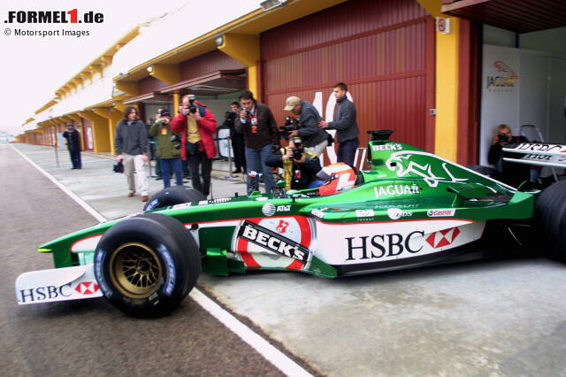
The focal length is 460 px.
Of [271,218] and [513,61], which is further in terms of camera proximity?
[513,61]

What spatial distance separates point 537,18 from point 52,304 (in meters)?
7.40

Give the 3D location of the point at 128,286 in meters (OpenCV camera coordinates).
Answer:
(-1.10, 0.70, 3.27)

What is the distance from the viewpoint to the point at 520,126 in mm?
8023

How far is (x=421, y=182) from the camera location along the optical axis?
167 inches

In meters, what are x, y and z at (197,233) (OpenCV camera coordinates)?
(-0.72, 0.38, 3.90)

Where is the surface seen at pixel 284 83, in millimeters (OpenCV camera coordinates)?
(33, -2572, 11281)

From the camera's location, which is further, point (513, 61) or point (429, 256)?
point (513, 61)

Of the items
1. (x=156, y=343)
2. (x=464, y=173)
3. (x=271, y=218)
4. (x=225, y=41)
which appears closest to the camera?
(x=156, y=343)

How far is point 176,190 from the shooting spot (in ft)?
15.4

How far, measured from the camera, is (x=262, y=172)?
779cm

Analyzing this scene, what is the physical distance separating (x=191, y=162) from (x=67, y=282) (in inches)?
159

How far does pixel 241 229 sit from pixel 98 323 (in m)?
1.30

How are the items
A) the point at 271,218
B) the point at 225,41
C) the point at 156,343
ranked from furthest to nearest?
the point at 225,41 > the point at 271,218 > the point at 156,343

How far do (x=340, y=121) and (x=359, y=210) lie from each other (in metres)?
3.72

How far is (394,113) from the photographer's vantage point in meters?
8.26

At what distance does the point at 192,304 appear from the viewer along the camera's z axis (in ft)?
11.4

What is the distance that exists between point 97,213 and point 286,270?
15.9 feet

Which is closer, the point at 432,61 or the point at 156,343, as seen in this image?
the point at 156,343

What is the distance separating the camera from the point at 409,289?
362 cm

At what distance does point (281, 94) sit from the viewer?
1145 centimetres

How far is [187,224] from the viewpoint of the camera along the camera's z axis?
12.8ft

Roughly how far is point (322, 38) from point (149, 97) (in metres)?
8.21
